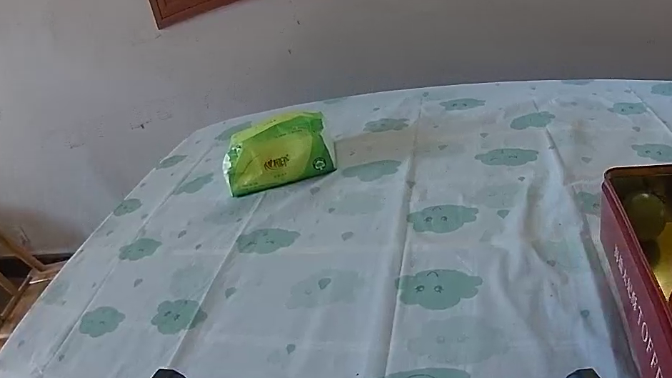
From the camera's view, relative to the green tomato located at (642, 206), the green tissue pack is on the left.
Relative to the green tomato located at (642, 206), the green tissue pack in camera depth is farther.
Sliding the green tomato located at (642, 206) over to the green tissue pack would move it in the image in this vertical direction: up.
